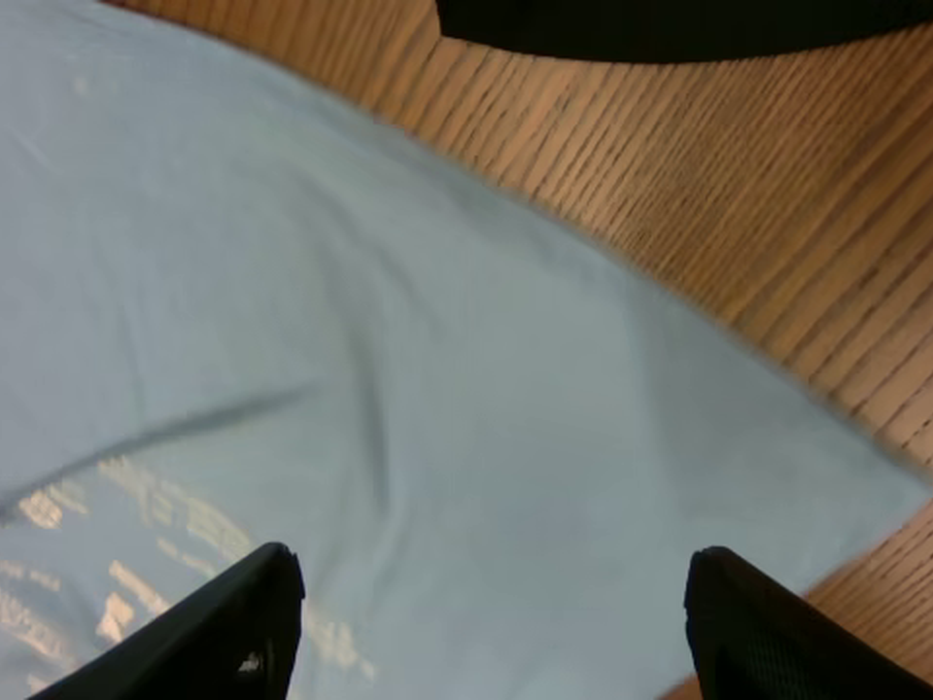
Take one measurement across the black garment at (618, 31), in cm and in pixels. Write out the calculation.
Actual size ≈ 14.5 cm
Opposite edges: (444, 31), (885, 31)
Apparent size = 885 - 444 = 441 px
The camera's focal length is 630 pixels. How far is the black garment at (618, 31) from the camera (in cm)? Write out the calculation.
Distance = focal length * actual size / apparent size = 630 * 14.5 / 441 = 20.7 cm
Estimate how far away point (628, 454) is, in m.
0.26
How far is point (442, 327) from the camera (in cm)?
26.9
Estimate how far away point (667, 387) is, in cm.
24.7
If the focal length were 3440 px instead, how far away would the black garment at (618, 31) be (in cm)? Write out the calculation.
Distance = focal length * actual size / apparent size = 3440 * 14.5 / 441 = 113.1 cm
